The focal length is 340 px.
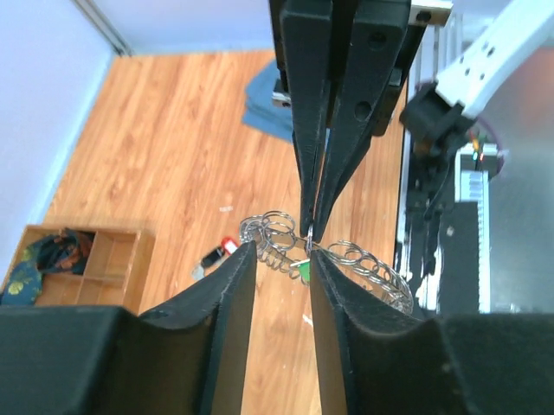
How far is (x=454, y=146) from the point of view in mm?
444

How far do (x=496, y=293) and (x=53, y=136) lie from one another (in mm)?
898

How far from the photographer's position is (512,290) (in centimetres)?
46.4

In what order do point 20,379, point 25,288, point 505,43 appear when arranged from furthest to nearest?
point 25,288 → point 505,43 → point 20,379

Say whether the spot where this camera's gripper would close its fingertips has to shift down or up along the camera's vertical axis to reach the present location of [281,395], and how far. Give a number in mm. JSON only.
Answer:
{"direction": "down", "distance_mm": 248}

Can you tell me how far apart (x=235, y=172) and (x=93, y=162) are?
0.339 meters

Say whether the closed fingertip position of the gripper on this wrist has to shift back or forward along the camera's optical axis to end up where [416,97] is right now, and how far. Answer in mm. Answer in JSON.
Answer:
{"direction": "forward", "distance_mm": 302}

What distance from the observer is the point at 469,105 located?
410mm

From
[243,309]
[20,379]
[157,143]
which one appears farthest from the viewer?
[157,143]

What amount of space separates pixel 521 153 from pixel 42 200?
3.023ft

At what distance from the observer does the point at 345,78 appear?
155 mm

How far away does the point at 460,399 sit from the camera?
30mm

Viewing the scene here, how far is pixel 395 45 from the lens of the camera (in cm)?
13.9

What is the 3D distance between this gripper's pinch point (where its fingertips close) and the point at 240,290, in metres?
0.049

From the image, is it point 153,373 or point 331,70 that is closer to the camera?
point 153,373

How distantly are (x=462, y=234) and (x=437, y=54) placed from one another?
1.165 feet

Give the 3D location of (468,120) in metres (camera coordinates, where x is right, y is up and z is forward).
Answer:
(0.239, 0.115, 0.430)

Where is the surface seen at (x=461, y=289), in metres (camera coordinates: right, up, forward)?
(0.256, -0.112, 0.479)

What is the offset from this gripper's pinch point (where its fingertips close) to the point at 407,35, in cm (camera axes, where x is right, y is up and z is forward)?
(6.2, 10.5, 1.5)

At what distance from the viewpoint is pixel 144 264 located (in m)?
0.593

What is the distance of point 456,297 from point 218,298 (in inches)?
18.99

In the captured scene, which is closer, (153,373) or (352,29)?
(153,373)

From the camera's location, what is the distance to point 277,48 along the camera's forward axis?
0.170 m

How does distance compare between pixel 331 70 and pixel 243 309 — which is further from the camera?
pixel 331 70

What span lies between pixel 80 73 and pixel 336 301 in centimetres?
93.2

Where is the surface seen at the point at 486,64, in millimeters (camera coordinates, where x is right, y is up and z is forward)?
(239, 172, 393)

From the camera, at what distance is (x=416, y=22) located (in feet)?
0.493
